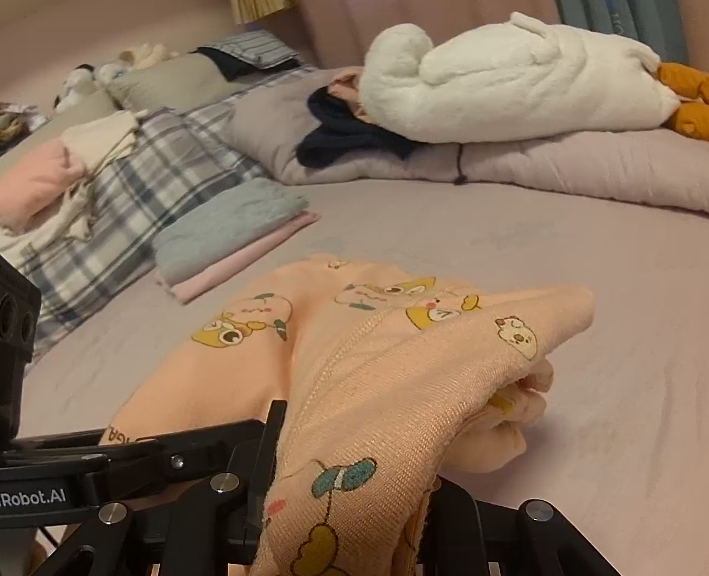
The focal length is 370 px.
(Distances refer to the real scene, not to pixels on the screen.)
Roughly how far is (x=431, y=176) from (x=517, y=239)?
243 mm

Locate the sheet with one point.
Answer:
(657, 362)

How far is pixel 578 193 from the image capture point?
0.437 metres

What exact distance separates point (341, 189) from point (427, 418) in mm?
650

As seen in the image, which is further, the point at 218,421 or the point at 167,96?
the point at 167,96

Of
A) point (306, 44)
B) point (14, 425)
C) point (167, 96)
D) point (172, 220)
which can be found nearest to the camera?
point (14, 425)

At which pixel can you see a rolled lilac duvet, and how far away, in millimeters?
(627,174), 374 millimeters

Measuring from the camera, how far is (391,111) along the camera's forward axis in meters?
0.515

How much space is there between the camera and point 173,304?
51.2cm

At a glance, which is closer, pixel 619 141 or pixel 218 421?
pixel 218 421

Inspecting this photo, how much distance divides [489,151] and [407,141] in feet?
0.456

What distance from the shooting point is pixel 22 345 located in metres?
0.130

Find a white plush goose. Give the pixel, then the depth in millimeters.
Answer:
(518, 77), 408 millimeters

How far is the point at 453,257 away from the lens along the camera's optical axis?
0.403 m

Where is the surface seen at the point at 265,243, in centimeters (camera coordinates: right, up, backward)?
(-13.3, 6.9, -54.9)

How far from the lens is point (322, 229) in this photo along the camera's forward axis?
560 millimetres

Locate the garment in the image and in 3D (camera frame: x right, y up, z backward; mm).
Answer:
(536, 326), at (51, -10, -95)

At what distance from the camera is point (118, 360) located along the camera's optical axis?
0.429 metres

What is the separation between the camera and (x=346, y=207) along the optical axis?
0.604 m

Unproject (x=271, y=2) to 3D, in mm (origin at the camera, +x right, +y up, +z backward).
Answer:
(-287, 1110, -1108)

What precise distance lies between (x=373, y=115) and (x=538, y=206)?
0.919ft
